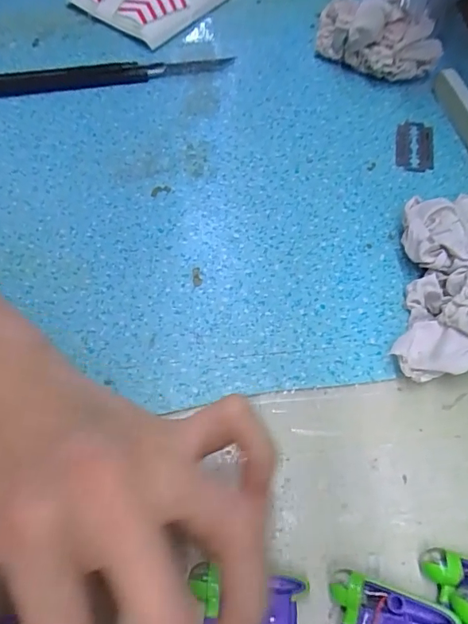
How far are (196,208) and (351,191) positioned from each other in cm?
9.0

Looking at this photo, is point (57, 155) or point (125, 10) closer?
point (57, 155)

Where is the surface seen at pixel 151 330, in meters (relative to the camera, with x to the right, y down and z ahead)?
(-0.041, 0.009, 0.238)

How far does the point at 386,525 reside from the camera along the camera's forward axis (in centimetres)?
19.0

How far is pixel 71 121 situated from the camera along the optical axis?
1.025ft

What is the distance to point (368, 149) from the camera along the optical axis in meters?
0.292

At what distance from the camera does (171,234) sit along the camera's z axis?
0.266 metres

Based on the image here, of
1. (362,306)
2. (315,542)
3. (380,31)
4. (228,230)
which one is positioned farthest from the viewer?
(380,31)

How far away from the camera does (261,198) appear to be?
277 millimetres

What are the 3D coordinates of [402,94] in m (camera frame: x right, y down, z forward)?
(0.110, -0.142, 0.315)

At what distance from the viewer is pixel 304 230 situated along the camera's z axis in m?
0.264

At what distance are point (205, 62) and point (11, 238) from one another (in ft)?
0.580

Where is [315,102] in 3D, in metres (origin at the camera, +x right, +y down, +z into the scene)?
(0.053, -0.136, 0.315)

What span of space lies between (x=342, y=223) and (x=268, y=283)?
0.186 feet

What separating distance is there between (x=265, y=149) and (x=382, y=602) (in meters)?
0.242

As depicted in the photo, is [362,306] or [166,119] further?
[166,119]

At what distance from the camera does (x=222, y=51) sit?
343mm

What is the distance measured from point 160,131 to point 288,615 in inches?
10.78

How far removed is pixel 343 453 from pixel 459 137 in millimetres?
209

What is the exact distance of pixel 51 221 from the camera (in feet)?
0.899

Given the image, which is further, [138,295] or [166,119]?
[166,119]

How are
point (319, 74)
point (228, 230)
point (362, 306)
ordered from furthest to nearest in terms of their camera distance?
1. point (319, 74)
2. point (228, 230)
3. point (362, 306)

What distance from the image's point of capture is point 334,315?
0.237 metres
